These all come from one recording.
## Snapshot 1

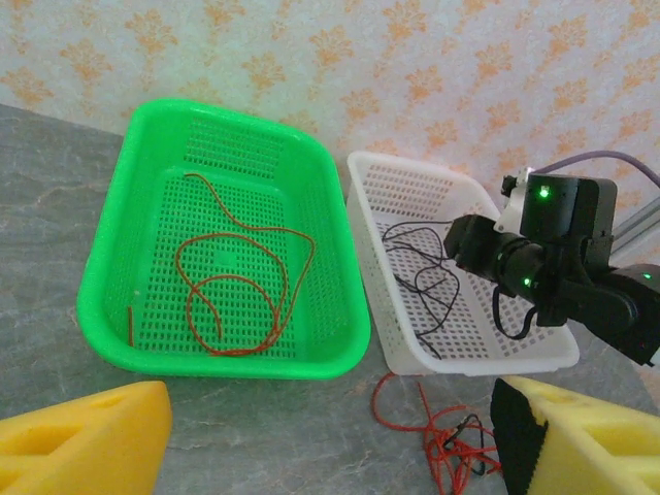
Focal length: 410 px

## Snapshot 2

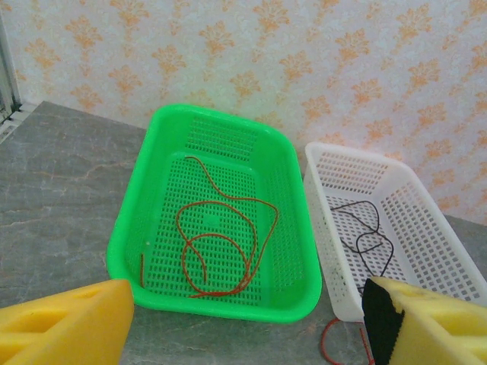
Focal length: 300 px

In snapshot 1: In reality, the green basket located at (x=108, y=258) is 26.7 centimetres wide.
